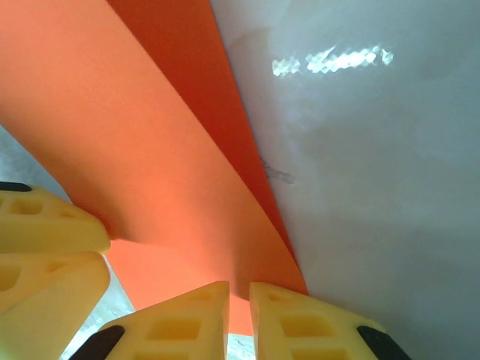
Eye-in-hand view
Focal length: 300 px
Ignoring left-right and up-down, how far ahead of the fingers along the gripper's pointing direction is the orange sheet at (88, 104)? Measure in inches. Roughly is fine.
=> 1 inch
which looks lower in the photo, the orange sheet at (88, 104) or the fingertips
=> the fingertips
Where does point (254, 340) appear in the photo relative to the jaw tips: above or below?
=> below
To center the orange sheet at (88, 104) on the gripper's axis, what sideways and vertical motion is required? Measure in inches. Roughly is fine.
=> left: 2 inches; up: 2 inches
